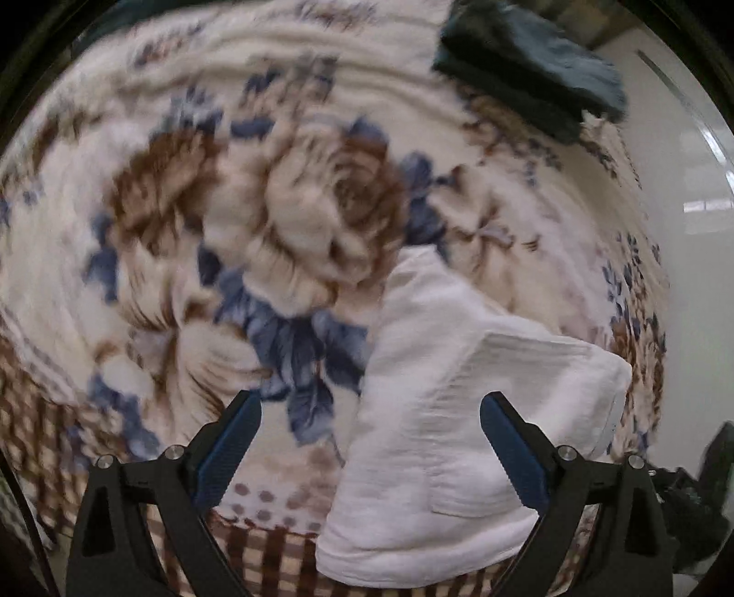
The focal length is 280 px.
- the spot at pixel (332, 120) camera distance: 23.5 cm
- estimated depth of the spot at pixel (234, 120): 21.1 cm
- range the spot at pixel (262, 506) to the spot at pixel (234, 120): 34.5 cm
